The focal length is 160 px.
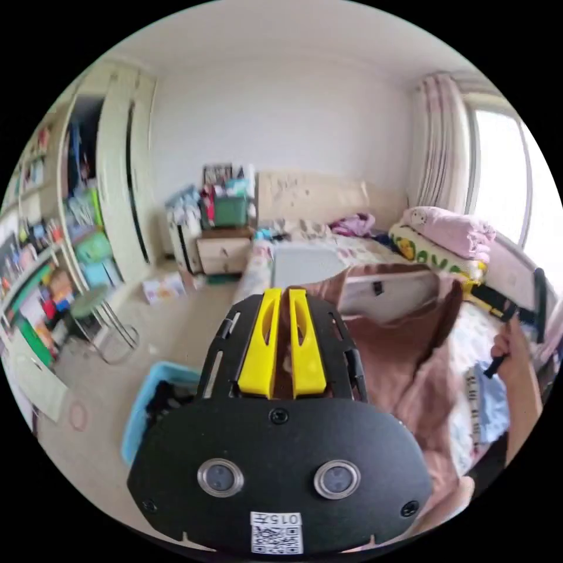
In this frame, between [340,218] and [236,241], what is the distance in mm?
1228

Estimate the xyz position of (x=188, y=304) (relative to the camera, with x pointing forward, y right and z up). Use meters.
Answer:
(1.382, -0.874, -0.159)

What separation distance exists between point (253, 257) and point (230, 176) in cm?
122.5

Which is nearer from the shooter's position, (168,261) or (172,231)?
(172,231)

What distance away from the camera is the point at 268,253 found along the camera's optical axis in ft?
3.87

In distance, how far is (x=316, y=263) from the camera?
107.0cm

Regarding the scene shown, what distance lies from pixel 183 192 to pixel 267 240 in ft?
3.54

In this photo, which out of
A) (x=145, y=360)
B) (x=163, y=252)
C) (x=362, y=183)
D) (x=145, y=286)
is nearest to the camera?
(x=145, y=360)

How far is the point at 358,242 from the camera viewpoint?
1.51 meters

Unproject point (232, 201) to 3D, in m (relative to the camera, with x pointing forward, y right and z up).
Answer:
(1.458, -0.496, 0.840)

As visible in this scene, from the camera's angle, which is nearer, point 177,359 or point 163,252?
point 177,359

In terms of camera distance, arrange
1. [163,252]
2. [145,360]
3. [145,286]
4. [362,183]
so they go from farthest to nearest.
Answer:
[163,252] → [362,183] → [145,286] → [145,360]

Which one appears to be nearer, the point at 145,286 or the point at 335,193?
the point at 145,286

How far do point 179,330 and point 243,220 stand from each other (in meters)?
1.20

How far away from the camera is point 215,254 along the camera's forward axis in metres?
1.51

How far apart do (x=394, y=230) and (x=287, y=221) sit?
1117 millimetres

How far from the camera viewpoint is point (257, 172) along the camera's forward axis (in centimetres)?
157.8

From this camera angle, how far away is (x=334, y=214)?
1.78m

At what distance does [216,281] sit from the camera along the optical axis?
1.66 meters

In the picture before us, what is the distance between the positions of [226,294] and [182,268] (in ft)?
2.12

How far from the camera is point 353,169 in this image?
1568 millimetres

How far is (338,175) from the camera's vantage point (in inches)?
63.81

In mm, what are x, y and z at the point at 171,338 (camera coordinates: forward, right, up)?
(1059, -851, -391)
